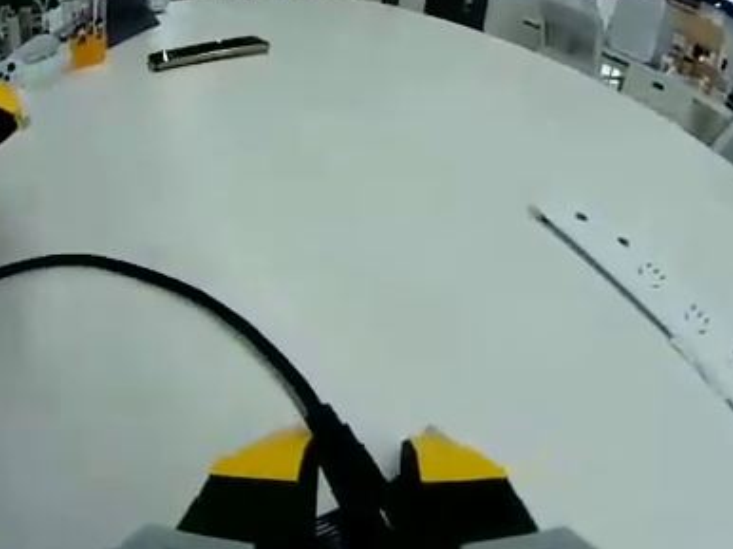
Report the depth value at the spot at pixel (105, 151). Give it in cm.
About 25.2 centimeters
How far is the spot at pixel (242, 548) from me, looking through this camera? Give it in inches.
About 2.1 inches
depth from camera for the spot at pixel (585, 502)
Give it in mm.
About 113 millimeters
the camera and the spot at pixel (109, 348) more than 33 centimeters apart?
No
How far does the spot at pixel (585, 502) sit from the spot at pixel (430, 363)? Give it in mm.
About 85 millimeters
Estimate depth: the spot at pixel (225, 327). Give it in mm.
About 157 millimeters
